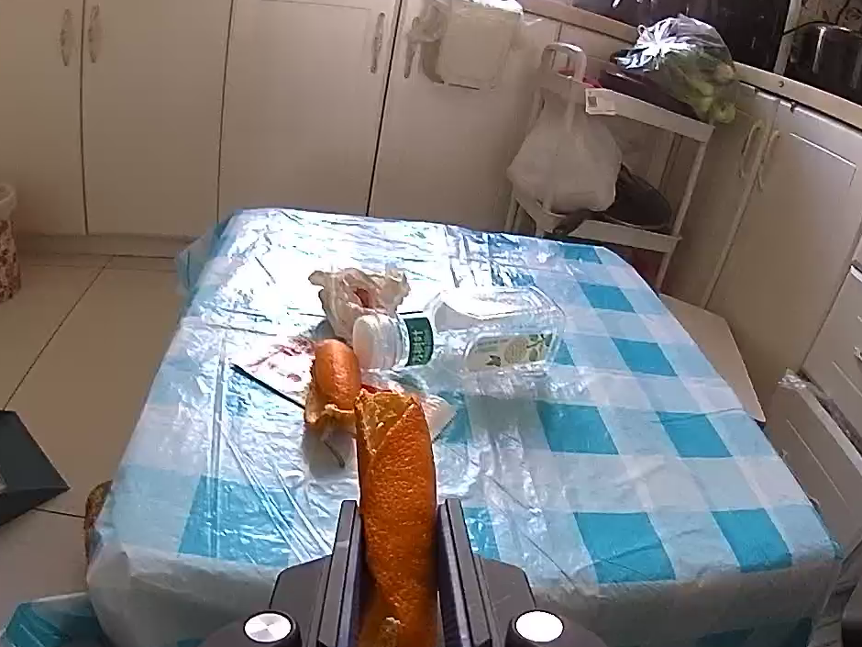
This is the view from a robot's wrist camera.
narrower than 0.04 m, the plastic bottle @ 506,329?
No
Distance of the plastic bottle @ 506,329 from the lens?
~41.1 cm
